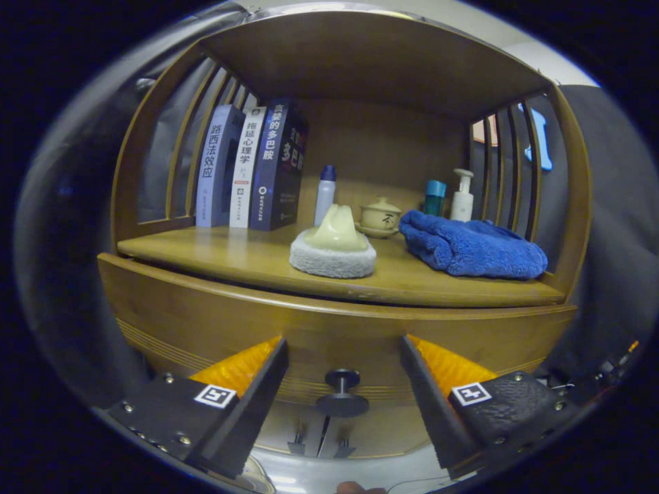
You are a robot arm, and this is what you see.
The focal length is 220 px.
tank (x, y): Not in the image.
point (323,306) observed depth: 5.4in.
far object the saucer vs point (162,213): Point (162,213).
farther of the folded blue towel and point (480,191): Point (480,191).
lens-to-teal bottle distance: 15.5in.
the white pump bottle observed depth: 15.2in.
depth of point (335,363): 5.5in.
